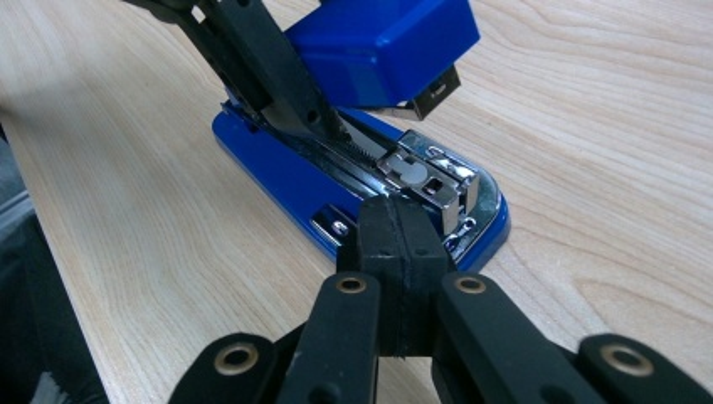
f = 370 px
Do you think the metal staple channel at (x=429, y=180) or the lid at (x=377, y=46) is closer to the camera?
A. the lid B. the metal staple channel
A
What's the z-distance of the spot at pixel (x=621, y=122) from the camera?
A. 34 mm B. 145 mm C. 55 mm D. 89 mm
B
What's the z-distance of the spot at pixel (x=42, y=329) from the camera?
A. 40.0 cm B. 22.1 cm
B
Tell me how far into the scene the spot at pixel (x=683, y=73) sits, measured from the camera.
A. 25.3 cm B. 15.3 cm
B
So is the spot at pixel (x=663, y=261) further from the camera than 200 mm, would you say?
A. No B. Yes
A
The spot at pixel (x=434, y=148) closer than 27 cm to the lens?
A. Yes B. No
A
